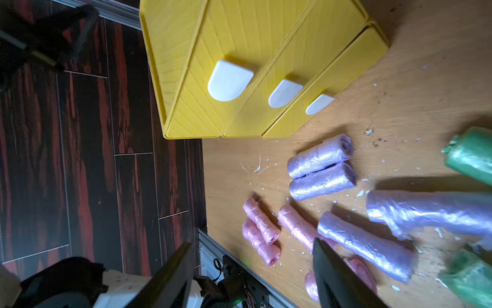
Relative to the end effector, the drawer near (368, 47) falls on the right.
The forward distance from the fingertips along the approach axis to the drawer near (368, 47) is 6.1 inches.
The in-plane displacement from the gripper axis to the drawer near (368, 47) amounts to 5.1 inches to the right and 3.9 inches up.
